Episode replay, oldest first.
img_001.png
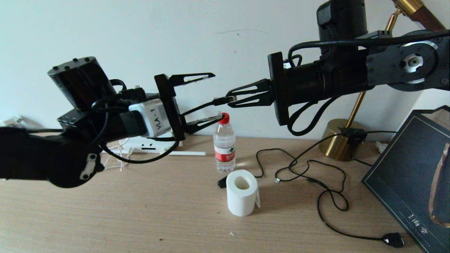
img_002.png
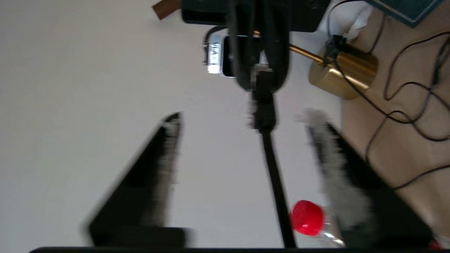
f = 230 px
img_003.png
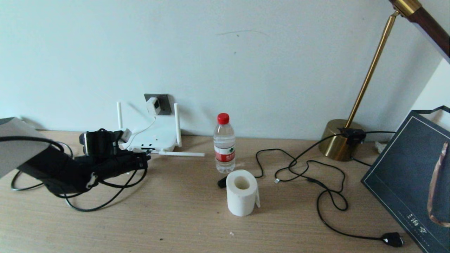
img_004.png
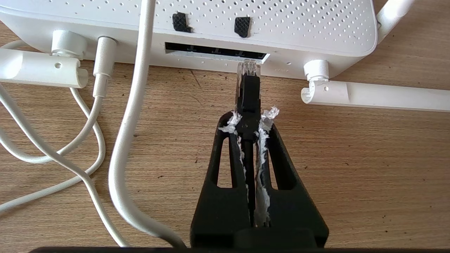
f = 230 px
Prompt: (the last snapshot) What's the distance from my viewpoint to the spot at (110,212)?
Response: about 0.112 meters

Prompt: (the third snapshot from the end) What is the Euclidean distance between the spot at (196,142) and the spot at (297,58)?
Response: about 0.381 meters

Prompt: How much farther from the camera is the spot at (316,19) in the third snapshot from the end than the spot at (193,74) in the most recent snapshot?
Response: 0.041 meters

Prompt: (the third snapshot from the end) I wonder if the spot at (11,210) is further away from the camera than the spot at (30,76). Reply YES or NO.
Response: NO

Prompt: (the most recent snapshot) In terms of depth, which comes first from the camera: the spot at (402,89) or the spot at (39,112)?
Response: the spot at (39,112)

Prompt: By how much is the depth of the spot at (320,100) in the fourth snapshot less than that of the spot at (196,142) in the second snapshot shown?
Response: 0.301 meters

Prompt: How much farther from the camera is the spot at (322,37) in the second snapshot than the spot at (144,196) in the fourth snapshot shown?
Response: 0.598 meters

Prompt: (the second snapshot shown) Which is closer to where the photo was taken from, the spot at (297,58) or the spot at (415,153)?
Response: the spot at (415,153)

